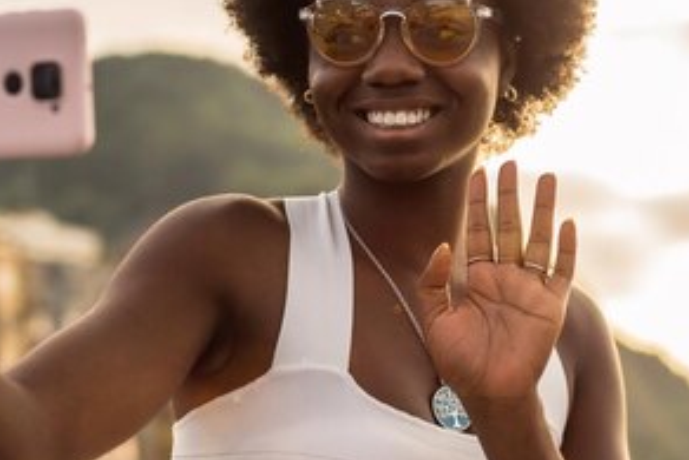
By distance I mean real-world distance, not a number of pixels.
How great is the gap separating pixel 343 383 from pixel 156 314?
0.82ft

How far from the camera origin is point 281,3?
3.60 meters

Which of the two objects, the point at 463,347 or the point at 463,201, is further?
the point at 463,201

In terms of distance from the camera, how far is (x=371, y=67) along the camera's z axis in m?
3.06

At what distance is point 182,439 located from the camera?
3.07m

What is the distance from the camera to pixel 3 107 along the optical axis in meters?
2.20

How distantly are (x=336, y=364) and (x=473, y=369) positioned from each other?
10.7 inches

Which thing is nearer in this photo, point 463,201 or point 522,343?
point 522,343

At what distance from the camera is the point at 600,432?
333 cm

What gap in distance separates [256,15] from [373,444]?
91cm

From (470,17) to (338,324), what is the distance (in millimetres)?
449

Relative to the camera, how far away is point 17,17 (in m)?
2.21

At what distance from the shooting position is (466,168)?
11.0 ft

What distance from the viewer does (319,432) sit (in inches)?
116

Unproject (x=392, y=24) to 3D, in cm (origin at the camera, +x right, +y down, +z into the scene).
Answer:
(6, -26, 309)

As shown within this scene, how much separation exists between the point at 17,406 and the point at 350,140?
669 millimetres

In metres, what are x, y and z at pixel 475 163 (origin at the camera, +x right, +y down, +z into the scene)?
(0.19, -0.09, 3.41)

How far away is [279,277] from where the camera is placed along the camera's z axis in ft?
10.1

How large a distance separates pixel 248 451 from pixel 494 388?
1.17 feet

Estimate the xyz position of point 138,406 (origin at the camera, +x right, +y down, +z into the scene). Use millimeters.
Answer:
(-247, 211, 2866)
